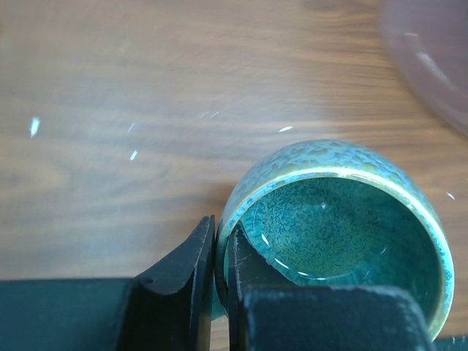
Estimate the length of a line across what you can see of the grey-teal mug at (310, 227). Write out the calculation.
True size ≈ 9.0 cm
Edge pixels: (222, 214), (449, 249)
Apparent size = √((449 − 222)² + (249 − 214)²) = 230 px
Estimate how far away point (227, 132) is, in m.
0.28
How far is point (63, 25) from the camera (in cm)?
25.5
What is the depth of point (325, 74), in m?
0.30
